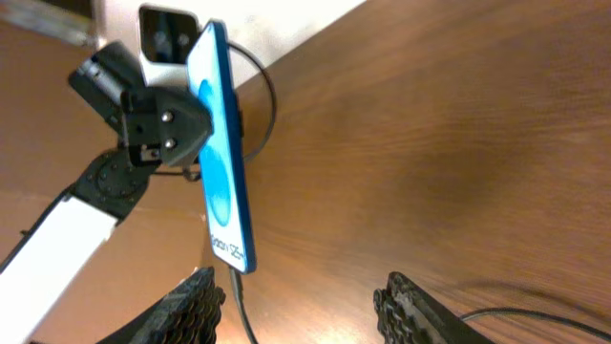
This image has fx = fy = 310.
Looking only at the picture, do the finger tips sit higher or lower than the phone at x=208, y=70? Lower
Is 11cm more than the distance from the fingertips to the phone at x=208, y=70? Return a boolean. False
